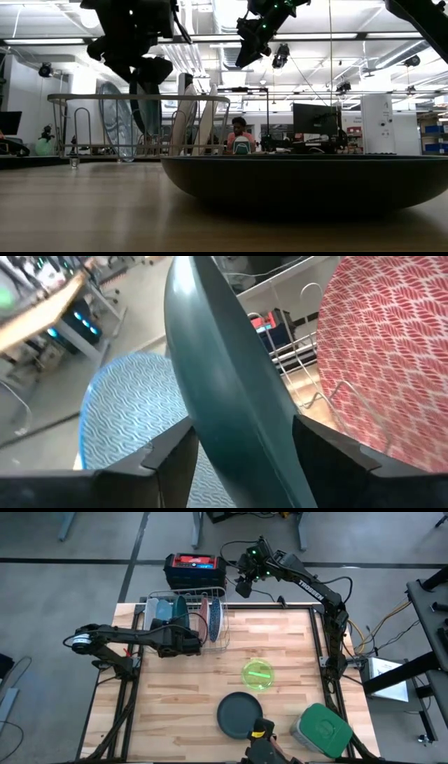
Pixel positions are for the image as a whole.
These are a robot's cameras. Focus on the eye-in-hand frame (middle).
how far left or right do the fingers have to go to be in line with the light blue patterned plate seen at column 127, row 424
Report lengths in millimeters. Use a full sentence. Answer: The lateral move that lines the hand up with the light blue patterned plate seen at column 127, row 424 is 85 mm left.
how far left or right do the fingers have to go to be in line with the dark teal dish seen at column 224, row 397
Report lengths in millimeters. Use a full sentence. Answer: The lateral move that lines the hand up with the dark teal dish seen at column 224, row 397 is 11 mm left.
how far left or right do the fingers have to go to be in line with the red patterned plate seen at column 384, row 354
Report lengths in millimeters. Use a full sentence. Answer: The lateral move that lines the hand up with the red patterned plate seen at column 384, row 354 is 123 mm right.
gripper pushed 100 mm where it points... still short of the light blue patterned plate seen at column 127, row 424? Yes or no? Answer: No
